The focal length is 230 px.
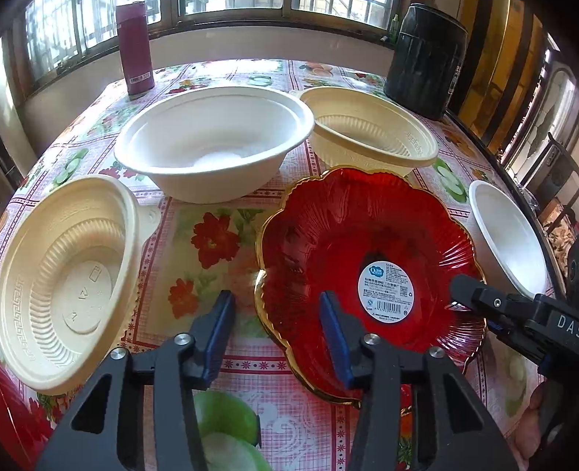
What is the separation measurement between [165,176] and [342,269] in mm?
119

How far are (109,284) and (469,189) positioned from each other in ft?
1.277

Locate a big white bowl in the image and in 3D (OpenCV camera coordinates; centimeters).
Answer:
(214, 142), at (-7.3, -9.2, 20.3)

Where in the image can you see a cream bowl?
[63,279]

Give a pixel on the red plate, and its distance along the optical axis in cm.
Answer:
(346, 231), 15.8 cm

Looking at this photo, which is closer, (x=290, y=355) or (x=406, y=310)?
(x=290, y=355)

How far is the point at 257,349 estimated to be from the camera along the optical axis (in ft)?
0.370

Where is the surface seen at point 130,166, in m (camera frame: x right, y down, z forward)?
(-0.090, -0.040, 0.102)

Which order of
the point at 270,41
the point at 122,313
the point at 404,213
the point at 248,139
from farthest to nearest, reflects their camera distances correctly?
the point at 270,41 → the point at 248,139 → the point at 404,213 → the point at 122,313

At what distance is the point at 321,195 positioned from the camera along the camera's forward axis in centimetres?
14.9

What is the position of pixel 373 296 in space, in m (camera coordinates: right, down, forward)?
(0.054, 0.039, 0.136)

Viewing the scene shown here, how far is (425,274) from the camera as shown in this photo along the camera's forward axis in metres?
0.147

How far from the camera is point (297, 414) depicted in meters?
0.093

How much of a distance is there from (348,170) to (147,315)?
167mm

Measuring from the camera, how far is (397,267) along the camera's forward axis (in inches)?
5.92

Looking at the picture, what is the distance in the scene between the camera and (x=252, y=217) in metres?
0.163

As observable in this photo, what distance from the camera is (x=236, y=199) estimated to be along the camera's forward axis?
17.1 cm

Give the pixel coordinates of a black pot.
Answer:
(424, 57)

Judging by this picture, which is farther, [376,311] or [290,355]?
[376,311]

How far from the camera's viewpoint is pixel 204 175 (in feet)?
0.350

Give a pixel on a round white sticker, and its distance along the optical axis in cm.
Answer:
(385, 290), 13.9 cm

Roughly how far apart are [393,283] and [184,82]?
489mm

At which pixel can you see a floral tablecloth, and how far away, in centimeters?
(214, 231), 15.3 centimeters
